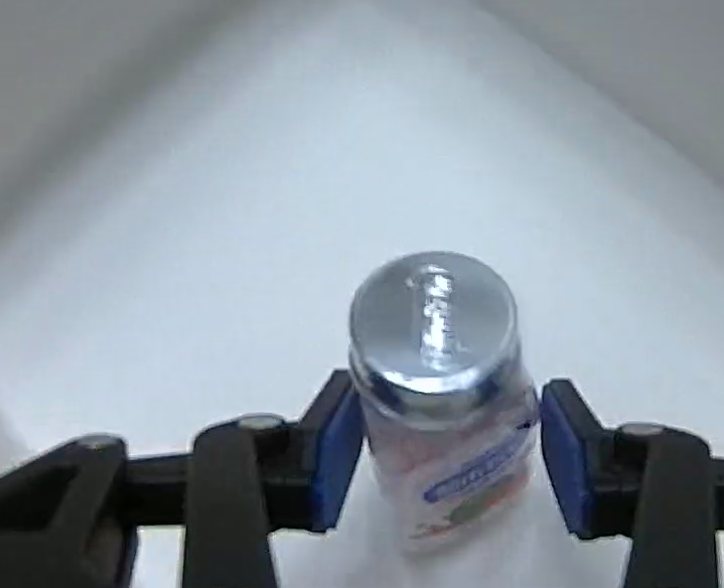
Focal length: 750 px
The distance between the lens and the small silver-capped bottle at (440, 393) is 10.5 centimetres.
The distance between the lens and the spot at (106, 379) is 20.7 centimetres.
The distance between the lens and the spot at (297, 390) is 19.8 centimetres.
